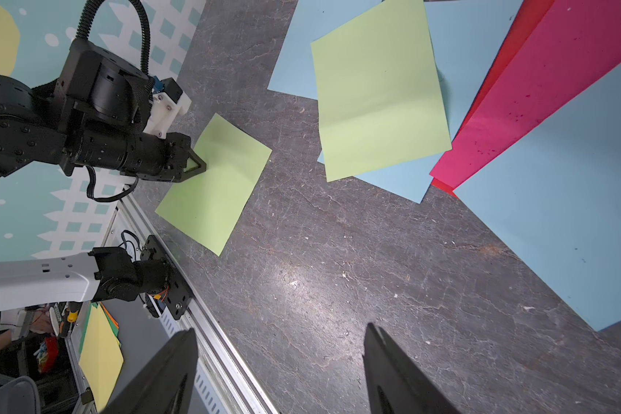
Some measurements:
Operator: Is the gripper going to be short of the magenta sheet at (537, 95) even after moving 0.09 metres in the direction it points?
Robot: yes
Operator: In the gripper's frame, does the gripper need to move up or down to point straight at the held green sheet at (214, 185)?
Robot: down
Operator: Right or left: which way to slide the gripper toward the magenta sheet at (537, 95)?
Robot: right
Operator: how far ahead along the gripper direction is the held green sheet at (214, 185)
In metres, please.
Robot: 0.396 metres
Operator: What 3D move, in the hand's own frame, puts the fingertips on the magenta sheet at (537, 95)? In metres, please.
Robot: 0.254 metres right, 0.076 metres up, 0.200 metres forward
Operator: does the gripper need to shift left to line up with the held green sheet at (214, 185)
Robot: yes
